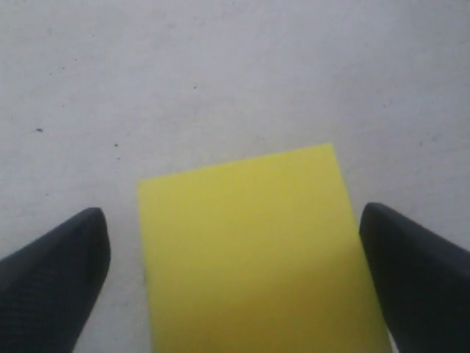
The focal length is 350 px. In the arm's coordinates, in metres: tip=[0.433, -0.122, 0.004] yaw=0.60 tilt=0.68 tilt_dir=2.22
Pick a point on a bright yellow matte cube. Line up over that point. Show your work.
Bright yellow matte cube: at (250, 251)
Spot straight below the gripper: (228, 243)
Offset right in the image ≈ 0.006 m
Offset up in the image ≈ -0.004 m
Image right, in the arm's axes = (cos(yaw), sin(yaw)) = (cos(0.60), sin(0.60)) = (0.825, 0.565)
Image up, in the arm's axes = (-sin(yaw), cos(yaw)) = (-0.565, 0.825)
Move = offset right × image right + offset up × image up = 0.006 × (0.825, 0.565) + (-0.004) × (-0.565, 0.825) = (0.007, 0.000) m
New position = tip + move = (0.433, -0.122) + (0.007, 0.000) = (0.440, -0.122) m
Length of the move = √(0.007² + 0.000²) = 0.007 m
Already lined up (within 0.02 m)? 0.007 < 0.02, so yes
